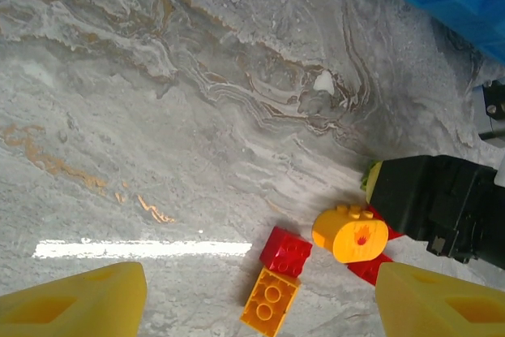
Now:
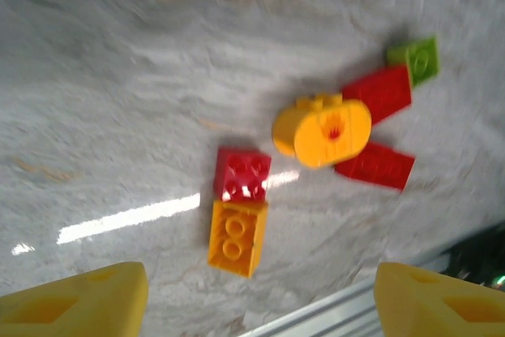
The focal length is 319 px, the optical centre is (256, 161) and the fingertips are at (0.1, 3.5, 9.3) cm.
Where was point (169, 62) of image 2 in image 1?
[264, 157]
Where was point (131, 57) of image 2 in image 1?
[243, 147]
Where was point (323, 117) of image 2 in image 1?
[358, 225]
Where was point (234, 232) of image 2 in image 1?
[270, 298]
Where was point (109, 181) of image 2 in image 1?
[192, 231]
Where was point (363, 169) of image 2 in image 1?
[370, 272]
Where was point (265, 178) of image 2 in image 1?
[305, 260]
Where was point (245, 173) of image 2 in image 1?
[293, 252]
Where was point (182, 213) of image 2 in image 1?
[231, 271]
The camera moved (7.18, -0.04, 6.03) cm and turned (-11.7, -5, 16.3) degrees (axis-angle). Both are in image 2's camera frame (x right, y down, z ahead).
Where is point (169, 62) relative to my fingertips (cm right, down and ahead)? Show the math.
Match in image 1: (264, 157)
Lens distortion: small
With the camera's turn undone = (264, 157) rotated by (11.7, 5, -16.3) degrees = (281, 85)
Disparity in x = 281 - 169 = 112 px
Pixels from centre = 281 - 256 = 25 px
Depth = (focal length * move right - pixels from centre * move ahead) / disparity = (319 * 7.18 - 25 * 6.03) / 112 = (2290.42 - 150.75) / 112 = 2139.67 / 112 = 19.1 cm
Right of the camera = (x - centre x) * depth / focal length = (169 - 256) * 19.1 / 319 = -5.2 cm
Down from the camera = (y - centre y) * depth / focal length = (62 - 161) * 19.1 / 319 = -5.9 cm
Offset = (right, down, depth) - fingertips = (-5.2, -5.9, 19.1) - (0.1, 3.5, 9.3) = (-5.3, -9.4, 9.8) cm
Would the fingertips close on that exact spot? no
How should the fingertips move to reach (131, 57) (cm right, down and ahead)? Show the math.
Match in image 1: (243, 147)
Lens distortion: small
With the camera's turn undone = (243, 147) rotated by (11.7, 5, -16.3) degrees = (258, 81)
Disparity in x = 258 - 131 = 127 px
Pixels from centre = 258 - 256 = 2 px
Depth = (focal length * move right - pixels from centre * move ahead) / disparity = (319 * 7.18 - 2 * 6.03) / 127 = (2290.42 - 12.06) / 127 = 2278.36 / 127 = 17.9 cm
Right of the camera = (x - centre x) * depth / focal length = (131 - 256) * 17.9 / 319 = -7.0 cm
Down from the camera = (y - centre y) * depth / focal length = (57 - 161) * 17.9 / 319 = -5.8 cm
Offset = (right, down, depth) - fingertips = (-7.0, -5.8, 17.9) - (0.1, 3.5, 9.3) = (-7.1, -9.3, 8.6) cm
Would the fingertips close on that exact spot? no
